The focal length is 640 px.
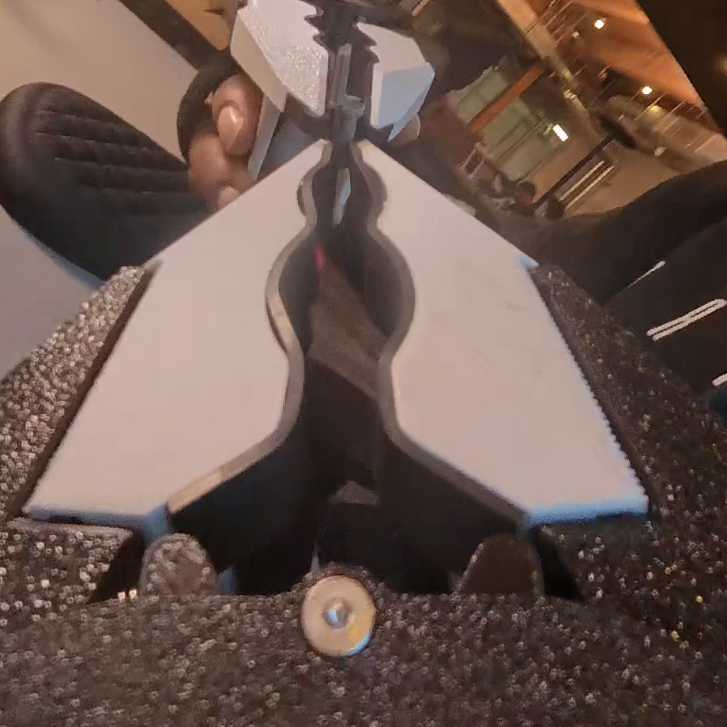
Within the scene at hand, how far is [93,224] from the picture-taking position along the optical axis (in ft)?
0.80

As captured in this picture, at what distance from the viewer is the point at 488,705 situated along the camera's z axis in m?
0.06

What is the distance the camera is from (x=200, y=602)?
6.0 cm

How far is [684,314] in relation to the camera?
11.06 inches

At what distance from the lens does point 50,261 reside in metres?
0.24

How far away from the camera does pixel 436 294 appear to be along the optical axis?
0.09m

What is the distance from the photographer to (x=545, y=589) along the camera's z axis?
0.221 feet

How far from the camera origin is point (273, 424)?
7.6 centimetres
